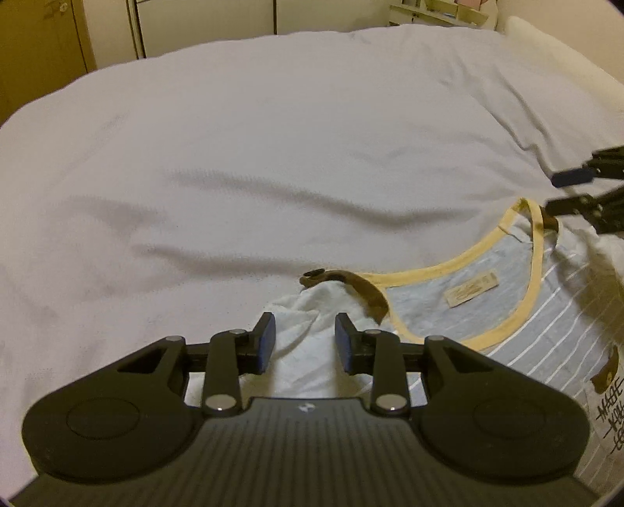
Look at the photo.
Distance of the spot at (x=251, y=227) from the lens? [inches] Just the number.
9.1

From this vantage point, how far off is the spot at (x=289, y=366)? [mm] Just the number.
165

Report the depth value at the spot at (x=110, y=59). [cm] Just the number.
95.1

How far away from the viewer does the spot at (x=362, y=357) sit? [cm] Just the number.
10.1

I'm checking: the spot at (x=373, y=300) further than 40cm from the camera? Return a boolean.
false

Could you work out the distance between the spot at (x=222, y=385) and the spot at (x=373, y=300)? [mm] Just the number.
139

